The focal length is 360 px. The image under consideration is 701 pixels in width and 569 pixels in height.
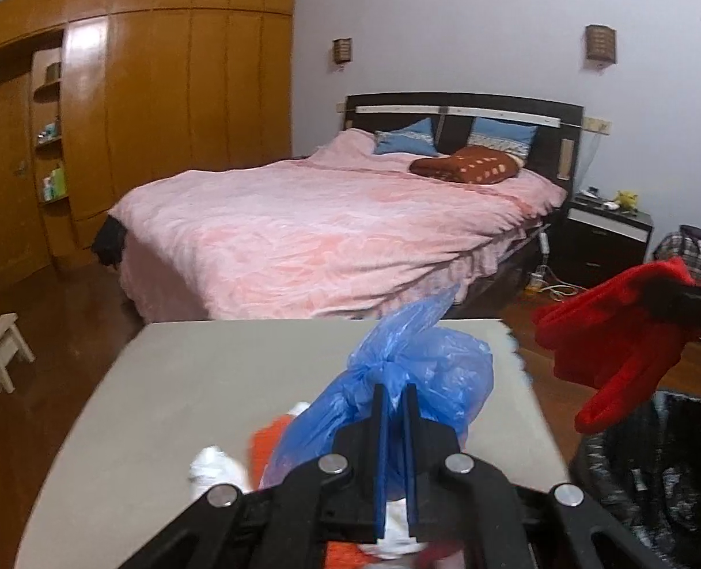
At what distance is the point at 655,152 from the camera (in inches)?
54.20

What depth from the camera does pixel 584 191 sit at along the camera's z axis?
1.78 m

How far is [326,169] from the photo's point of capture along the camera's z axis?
194.6cm

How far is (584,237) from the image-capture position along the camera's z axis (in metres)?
1.58

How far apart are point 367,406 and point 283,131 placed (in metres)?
3.86

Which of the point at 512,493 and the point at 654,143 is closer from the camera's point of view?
the point at 512,493

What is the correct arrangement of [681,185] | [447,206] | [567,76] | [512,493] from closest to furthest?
1. [512,493]
2. [447,206]
3. [681,185]
4. [567,76]

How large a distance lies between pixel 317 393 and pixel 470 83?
245.6 centimetres

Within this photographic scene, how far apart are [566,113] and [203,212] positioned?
6.731 feet

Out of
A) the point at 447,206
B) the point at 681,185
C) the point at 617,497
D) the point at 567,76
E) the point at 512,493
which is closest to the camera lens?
the point at 512,493

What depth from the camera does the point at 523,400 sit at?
1.184 feet

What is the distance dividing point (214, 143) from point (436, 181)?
2.35m

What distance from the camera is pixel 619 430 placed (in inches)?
12.37

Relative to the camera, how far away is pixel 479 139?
78.63 inches

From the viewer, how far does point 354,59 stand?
8.882 feet

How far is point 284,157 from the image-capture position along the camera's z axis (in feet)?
11.91

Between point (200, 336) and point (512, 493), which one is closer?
point (512, 493)

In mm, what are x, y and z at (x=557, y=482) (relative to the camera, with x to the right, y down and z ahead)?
(191, 186, 252)

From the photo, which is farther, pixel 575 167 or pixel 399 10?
pixel 399 10

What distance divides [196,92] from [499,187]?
106.64 inches

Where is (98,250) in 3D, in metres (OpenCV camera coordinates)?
(-1.295, -0.197, 1.470)

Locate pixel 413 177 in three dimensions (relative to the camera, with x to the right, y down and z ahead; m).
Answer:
(0.292, -0.519, 1.636)

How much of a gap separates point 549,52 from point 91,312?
10.543 feet
